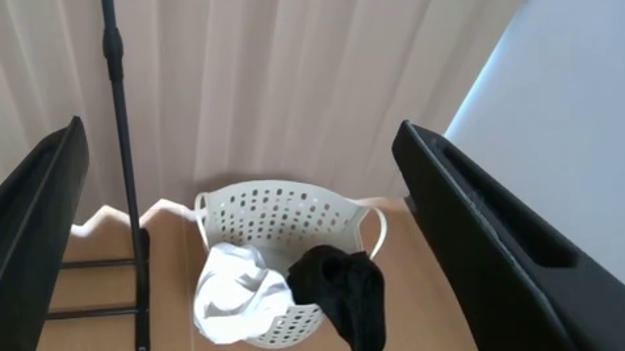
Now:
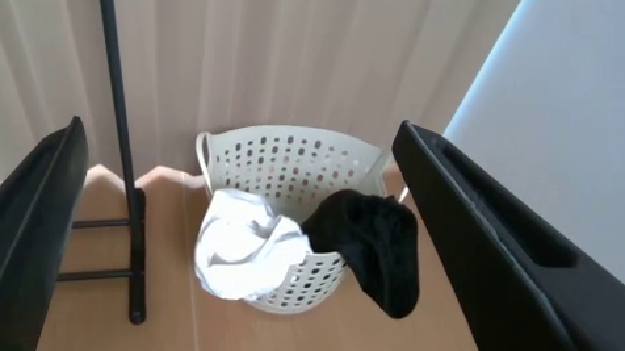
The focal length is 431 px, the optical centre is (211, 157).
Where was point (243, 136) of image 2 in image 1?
[237, 190]
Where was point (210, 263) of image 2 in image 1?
[207, 314]
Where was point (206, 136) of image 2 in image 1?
[204, 195]
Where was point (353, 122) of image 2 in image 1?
[338, 168]
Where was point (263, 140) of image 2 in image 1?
[254, 192]
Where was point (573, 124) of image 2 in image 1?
[526, 185]
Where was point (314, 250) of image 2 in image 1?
[296, 302]
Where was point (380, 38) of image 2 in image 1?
[360, 100]
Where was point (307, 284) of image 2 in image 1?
[292, 327]
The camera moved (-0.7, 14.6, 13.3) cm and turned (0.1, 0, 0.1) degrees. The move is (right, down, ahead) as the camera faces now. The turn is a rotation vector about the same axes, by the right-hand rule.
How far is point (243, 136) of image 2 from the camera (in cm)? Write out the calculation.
Match in image 1: (237, 190)
Lens distortion: small
Without the rotation = (237, 190) rotated by (-0.1, 0, -0.1) degrees = (237, 191)
Shift in y = 191 − 136 = 55 px
Pixels from centre = 191 − 157 = 34 px
Depth = (focal length × move down − pixels from centre × move ahead) / shift = (431 × 14.6 − 34 × 13.3) / 55 = (6292.6 − 452.2) / 55 = 5840.4 / 55 = 106.2 cm
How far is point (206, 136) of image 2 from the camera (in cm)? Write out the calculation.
Match in image 1: (204, 195)
Lens distortion: small
Without the rotation = (204, 195) rotated by (-0.1, 0, -0.1) degrees = (204, 196)
Shift in y = 196 − 136 = 60 px
Pixels from centre = 196 − 157 = 39 px
Depth = (focal length × move down − pixels from centre × move ahead) / shift = (431 × 14.6 − 39 × 13.3) / 60 = (6292.6 − 518.7) / 60 = 5773.9 / 60 = 96.2 cm
